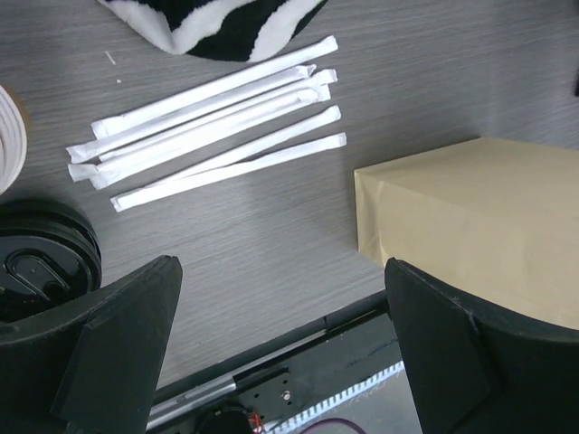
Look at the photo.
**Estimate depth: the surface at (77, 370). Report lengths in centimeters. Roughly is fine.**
8

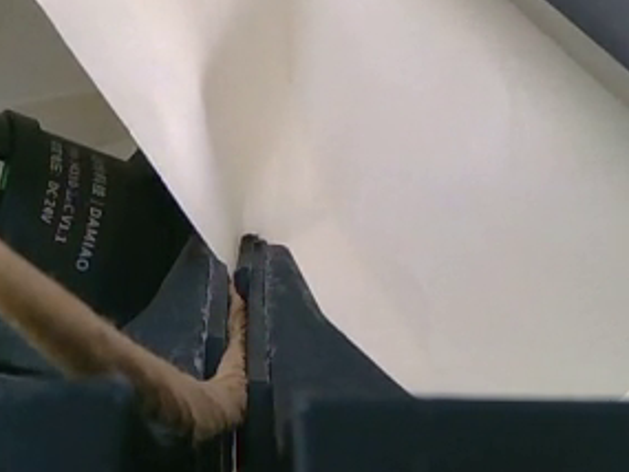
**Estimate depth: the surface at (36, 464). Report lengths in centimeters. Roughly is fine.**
3

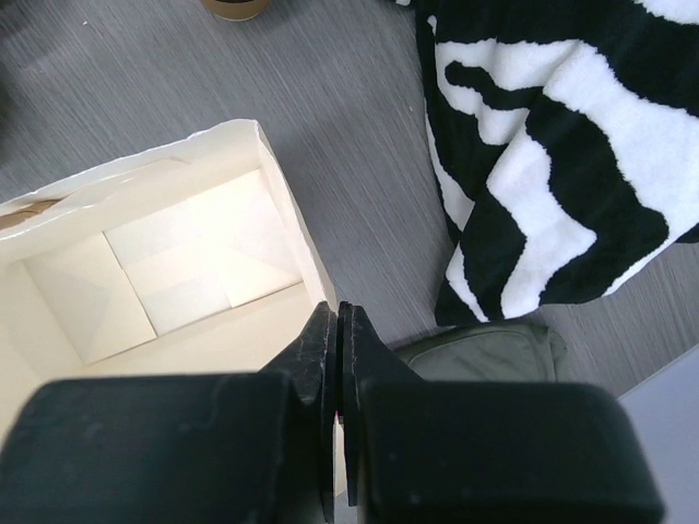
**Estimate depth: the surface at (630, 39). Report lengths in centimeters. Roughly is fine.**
24

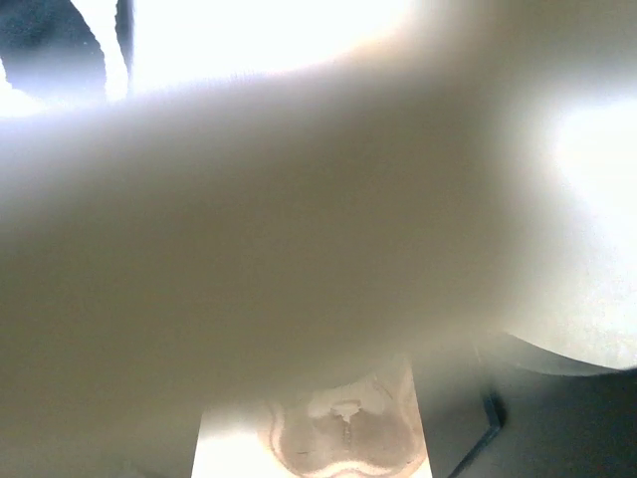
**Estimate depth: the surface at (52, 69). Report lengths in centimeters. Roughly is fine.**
24

